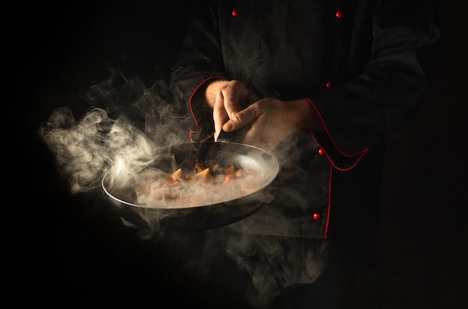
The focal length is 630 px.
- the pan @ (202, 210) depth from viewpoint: 0.941 metres
